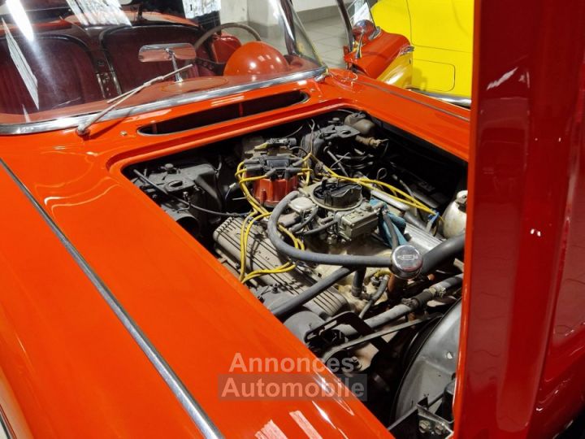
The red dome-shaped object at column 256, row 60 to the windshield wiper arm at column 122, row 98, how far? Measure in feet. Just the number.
2.1

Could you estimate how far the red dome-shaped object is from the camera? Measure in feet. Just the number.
8.7

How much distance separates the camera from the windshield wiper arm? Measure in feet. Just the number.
7.3

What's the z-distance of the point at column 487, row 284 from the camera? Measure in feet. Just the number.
3.9

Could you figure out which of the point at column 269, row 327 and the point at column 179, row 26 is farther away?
point at column 179, row 26

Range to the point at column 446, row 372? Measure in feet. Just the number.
5.0

